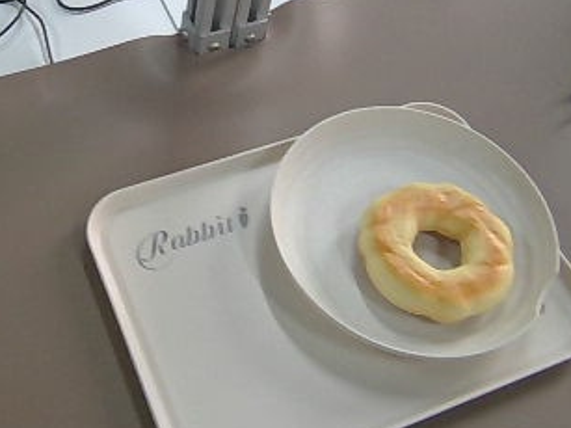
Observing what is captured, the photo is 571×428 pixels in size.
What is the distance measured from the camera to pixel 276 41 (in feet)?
2.343

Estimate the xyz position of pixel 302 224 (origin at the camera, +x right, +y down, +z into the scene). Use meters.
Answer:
(0.011, 0.007, 0.618)

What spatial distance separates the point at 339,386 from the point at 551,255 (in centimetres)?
17.7

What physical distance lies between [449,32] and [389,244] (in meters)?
0.251

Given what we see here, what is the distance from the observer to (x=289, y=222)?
610mm

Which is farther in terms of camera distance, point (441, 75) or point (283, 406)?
point (441, 75)

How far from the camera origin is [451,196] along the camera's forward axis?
62.4 cm

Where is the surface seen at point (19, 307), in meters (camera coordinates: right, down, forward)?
(-0.173, 0.062, 0.555)

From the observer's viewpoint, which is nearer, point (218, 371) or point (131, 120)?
point (218, 371)

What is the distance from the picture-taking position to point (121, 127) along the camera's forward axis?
643 millimetres

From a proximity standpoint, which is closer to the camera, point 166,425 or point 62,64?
point 166,425

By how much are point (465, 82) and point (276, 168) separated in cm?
18.9

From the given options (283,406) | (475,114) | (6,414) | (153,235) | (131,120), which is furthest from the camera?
(475,114)

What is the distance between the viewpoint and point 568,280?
638mm

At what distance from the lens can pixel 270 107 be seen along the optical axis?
0.678 meters

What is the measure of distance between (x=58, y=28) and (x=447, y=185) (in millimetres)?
419

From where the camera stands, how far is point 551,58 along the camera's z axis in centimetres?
76.0

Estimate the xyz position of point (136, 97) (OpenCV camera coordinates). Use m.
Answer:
(-0.115, -0.090, 0.660)

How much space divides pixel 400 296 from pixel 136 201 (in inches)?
7.50

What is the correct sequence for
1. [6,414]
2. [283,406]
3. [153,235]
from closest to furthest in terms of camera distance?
[6,414] < [283,406] < [153,235]

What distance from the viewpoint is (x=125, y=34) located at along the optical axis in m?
0.835

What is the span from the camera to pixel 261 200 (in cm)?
62.9

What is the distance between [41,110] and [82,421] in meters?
0.241
